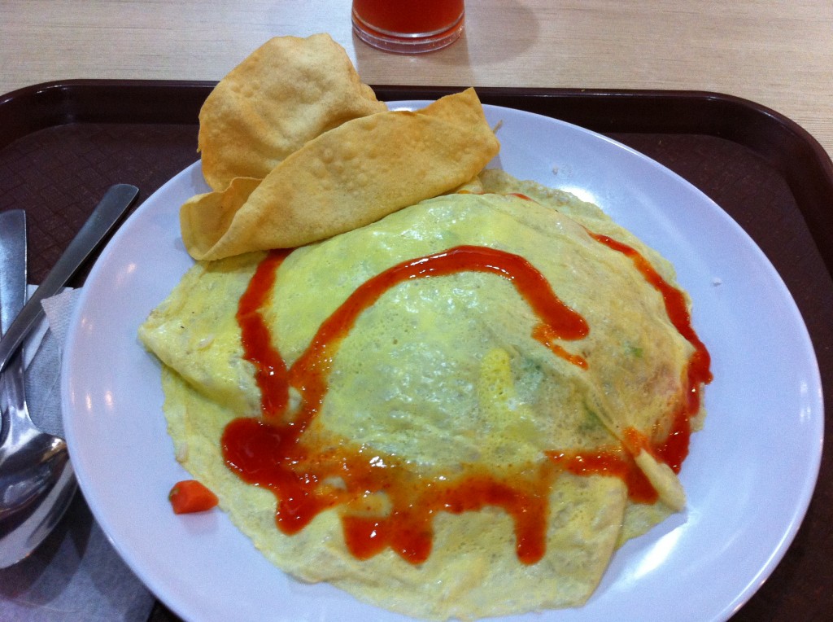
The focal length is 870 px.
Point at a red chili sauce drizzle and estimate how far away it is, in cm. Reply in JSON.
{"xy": [391, 476], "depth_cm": 28.6}
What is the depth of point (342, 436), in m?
0.292
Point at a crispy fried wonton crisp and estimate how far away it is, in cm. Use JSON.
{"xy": [345, 178], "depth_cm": 33.7}
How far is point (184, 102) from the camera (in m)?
0.419
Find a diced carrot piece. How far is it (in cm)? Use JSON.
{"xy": [191, 497], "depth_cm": 28.3}
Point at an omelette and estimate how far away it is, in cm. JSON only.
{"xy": [439, 400], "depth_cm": 28.9}
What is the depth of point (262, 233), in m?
0.331
